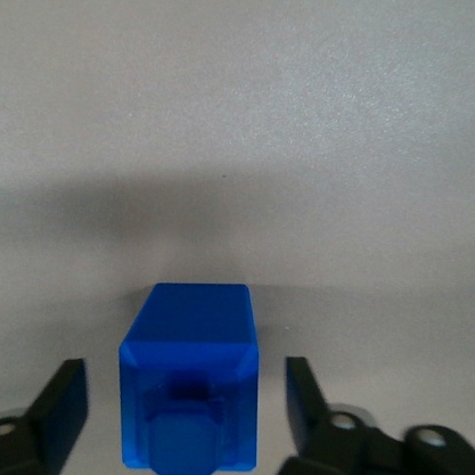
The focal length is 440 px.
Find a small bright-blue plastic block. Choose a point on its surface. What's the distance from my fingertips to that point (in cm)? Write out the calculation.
Where the fingertips would meet: pixel (189, 363), depth ≈ 15.5 cm
Small bright-blue plastic block: pixel (187, 353), depth ≈ 14.3 cm
Forward = object depth - fingertip depth = 14.3 - 15.5 = -1.2 cm
Right of the fingertips ≈ 0.0 cm
Down from the fingertips ≈ -0.7 cm
Straight-line distance = √(forward² + right² + down²) = √((-1.2)² + 0.0² + (-0.7)²) = 1.4 cm
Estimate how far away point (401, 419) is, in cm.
21.5
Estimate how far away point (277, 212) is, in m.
0.20
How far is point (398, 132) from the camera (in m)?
0.20
